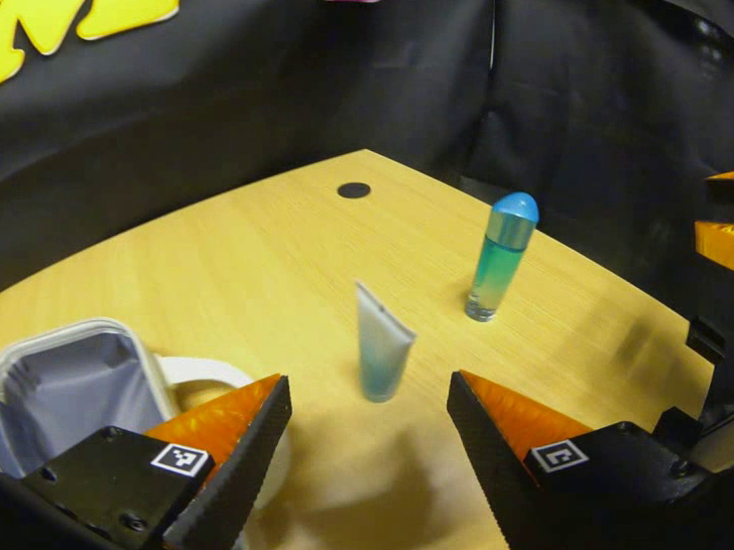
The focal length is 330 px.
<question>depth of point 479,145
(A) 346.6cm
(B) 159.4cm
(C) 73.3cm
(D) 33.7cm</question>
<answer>C</answer>
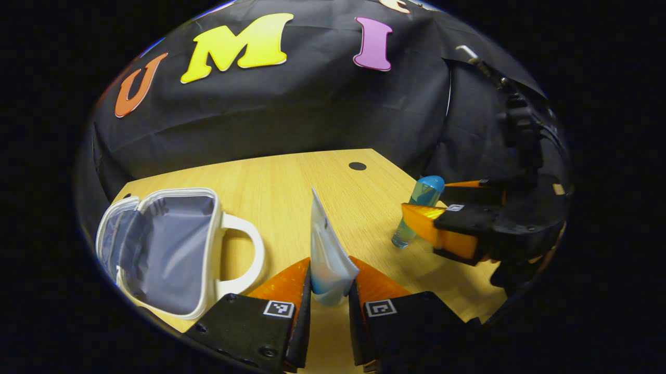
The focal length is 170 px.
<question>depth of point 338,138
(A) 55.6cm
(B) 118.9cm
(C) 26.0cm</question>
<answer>A</answer>
